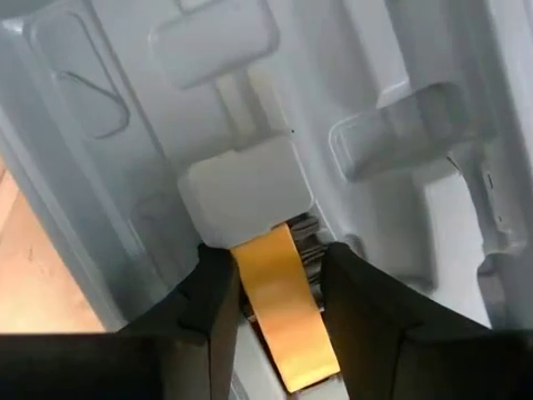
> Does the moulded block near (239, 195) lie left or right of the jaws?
Confirmed: left.
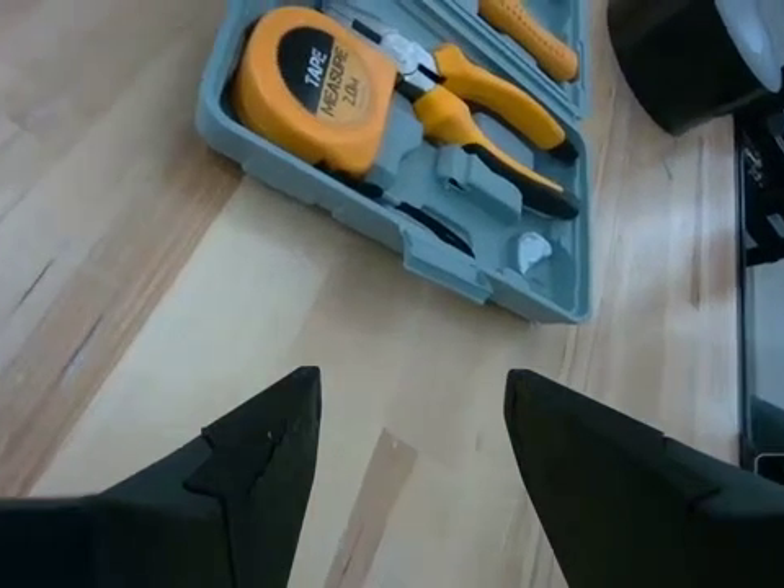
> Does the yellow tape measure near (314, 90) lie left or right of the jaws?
Confirmed: left.
